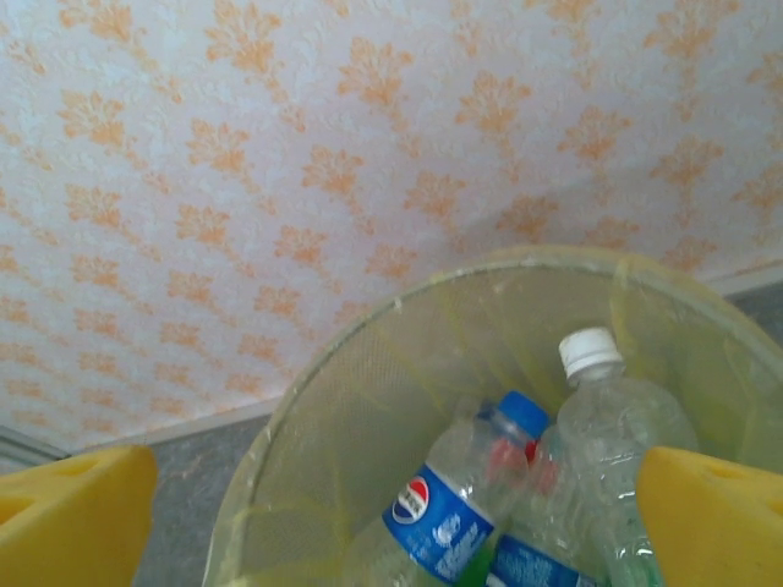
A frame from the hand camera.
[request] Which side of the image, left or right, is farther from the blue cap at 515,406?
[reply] Left
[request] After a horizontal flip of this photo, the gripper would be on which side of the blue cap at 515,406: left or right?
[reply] Right
